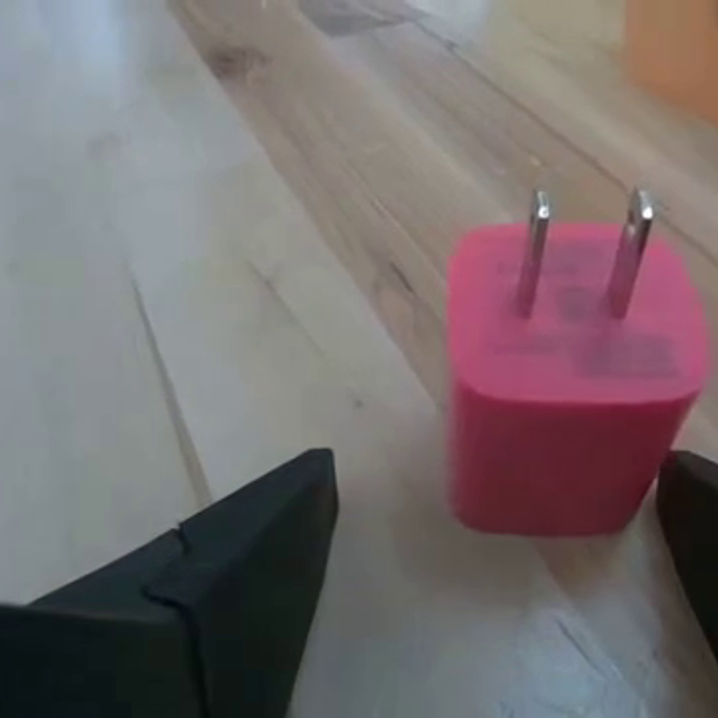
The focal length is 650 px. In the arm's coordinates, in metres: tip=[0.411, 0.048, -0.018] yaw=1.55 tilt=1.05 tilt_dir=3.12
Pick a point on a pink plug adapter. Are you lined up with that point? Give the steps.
Pink plug adapter: at (573, 375)
Where the gripper would land, going straight down: (501, 475)
Error right in the image ≈ 0.005 m
Error up in the image ≈ -0.007 m (measured in the arm's xy plane; from this camera angle, the point appears above the landing spot)
Image right, in the arm's axes = (cos(yaw), sin(yaw)) = (cos(1.55), sin(1.55)) = (0.021, 1.000)
Image up, in the arm's axes = (-sin(yaw), cos(yaw)) = (-1.000, 0.021)
Move = error right * image right + error up * image up = 0.005 * (0.021, 1.000) + (-0.007) * (-1.000, 0.021) = (0.007, 0.005) m
Goal = tip + move = (0.411, 0.048) + (0.007, 0.005) = (0.418, 0.053) m
Distance to move = sqrt(0.007^2 + 0.005^2) = 0.009 m
Lined up (within 0.02 m)? 0.009 < 0.02, so yes
